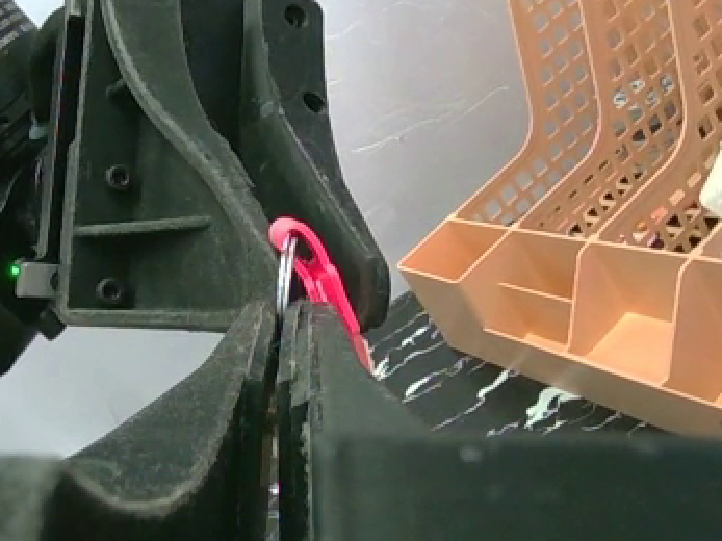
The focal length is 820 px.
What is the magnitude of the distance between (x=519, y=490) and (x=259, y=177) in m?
0.183

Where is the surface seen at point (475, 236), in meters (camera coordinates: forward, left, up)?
(0.655, -0.090, 0.028)

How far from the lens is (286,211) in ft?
0.644

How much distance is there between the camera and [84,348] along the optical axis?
2.632ft

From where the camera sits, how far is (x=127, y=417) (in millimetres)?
838

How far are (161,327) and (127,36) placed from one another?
0.073 meters

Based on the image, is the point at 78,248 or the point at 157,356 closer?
the point at 78,248

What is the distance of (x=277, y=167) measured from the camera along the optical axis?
20.3cm

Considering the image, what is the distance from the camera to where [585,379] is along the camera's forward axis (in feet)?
1.782

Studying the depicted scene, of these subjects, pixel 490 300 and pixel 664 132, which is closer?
pixel 490 300

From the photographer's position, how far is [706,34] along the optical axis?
0.569m

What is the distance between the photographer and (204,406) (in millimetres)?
92

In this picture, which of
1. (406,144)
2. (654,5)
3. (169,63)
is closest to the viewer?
(169,63)

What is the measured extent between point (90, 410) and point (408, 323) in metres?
0.337

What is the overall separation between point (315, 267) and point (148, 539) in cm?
11.7

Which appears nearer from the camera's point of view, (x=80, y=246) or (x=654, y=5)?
(x=80, y=246)

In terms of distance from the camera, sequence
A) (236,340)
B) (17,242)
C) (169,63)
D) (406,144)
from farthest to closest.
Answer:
(406,144) → (17,242) → (169,63) → (236,340)

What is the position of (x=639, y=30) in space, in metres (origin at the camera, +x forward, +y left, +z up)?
(0.644, -0.220, 0.190)

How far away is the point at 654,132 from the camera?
0.673 meters

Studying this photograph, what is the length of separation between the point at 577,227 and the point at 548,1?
0.198m

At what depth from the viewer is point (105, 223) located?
0.206m

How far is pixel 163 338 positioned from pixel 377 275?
0.680 meters

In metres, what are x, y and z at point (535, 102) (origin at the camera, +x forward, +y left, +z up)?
(0.703, -0.150, 0.144)
